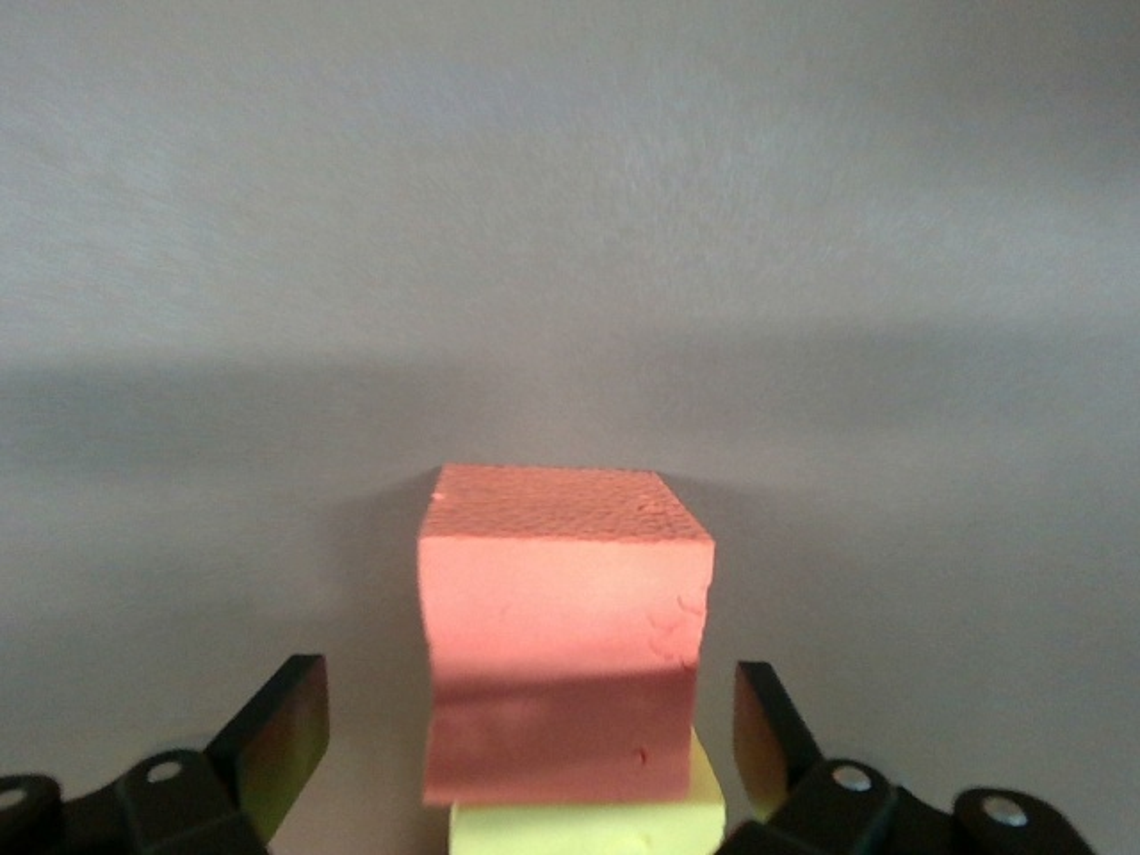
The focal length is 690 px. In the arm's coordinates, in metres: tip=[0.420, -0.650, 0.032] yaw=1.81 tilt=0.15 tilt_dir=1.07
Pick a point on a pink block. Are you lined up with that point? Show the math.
Pink block: at (563, 578)
Going straight down, the gripper lands at: (532, 696)
Error right in the picture: about 0.006 m
Error up in the picture: about 0.039 m
Picture right, in the arm's axes = (cos(yaw), sin(yaw)) = (cos(1.81), sin(1.81)) = (-0.237, 0.972)
Picture up, in the arm's axes = (-sin(yaw), cos(yaw)) = (-0.972, -0.237)
Move = error right * picture right + error up * picture up = 0.006 * (-0.237, 0.972) + 0.039 * (-0.972, -0.237) = (-0.039, -0.003) m
New position = tip + move = (0.420, -0.650) + (-0.039, -0.003) = (0.381, -0.653) m
Distance to move = sqrt((-0.039)^2 + (-0.003)^2) = 0.039 m
Lined up (within 0.02 m)? 0.039 >= 0.02, so no
